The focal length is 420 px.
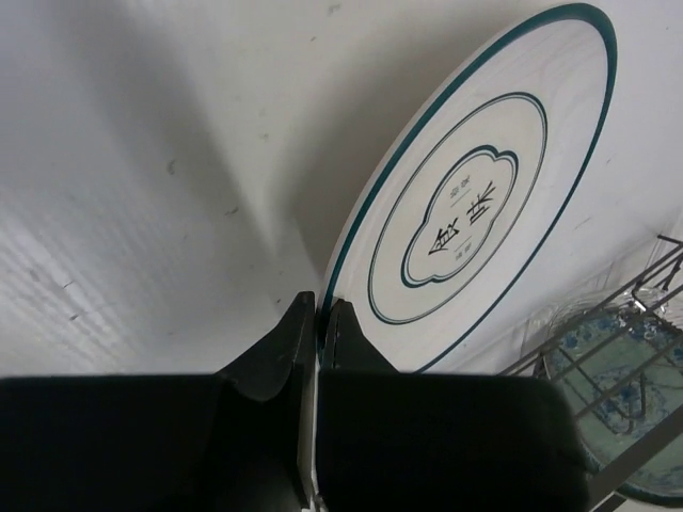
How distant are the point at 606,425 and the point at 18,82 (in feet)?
1.245

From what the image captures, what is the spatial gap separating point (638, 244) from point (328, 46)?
349 millimetres

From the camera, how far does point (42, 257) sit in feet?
0.403

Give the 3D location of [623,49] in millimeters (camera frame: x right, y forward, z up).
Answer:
(137, 201, 102)

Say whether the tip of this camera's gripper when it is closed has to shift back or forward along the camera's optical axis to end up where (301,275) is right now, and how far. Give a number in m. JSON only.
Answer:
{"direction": "forward", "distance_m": 0.027}

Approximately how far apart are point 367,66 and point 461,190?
2.73 inches

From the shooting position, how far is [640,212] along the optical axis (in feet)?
1.053

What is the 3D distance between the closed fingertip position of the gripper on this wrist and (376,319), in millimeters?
55

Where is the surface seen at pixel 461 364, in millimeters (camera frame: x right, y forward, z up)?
(90, 313, -78)

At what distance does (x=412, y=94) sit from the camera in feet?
0.501

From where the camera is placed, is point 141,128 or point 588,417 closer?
point 141,128

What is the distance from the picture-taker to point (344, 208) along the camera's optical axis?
0.549 feet

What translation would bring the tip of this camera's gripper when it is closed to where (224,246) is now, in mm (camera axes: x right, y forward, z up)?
(-36, 1, 21)

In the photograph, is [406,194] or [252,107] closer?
[252,107]

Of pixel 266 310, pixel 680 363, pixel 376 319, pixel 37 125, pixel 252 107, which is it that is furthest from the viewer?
pixel 680 363

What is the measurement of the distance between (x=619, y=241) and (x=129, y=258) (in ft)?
1.154

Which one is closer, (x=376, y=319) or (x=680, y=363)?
(x=376, y=319)

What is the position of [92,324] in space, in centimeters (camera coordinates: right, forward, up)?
(-8.5, 14.2, -2.2)

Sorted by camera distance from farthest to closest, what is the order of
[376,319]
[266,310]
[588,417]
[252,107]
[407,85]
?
[588,417], [376,319], [266,310], [407,85], [252,107]

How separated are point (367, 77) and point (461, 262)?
0.377ft

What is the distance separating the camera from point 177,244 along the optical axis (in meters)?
0.141

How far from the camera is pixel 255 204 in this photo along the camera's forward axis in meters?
0.147

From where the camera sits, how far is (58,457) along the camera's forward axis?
0.030 metres

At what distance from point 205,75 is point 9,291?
8.7cm

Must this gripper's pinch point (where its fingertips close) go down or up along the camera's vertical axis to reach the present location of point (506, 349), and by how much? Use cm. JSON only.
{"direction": "down", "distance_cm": 5.6}

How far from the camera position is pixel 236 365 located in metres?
0.086

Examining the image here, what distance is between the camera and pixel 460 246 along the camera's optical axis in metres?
0.209
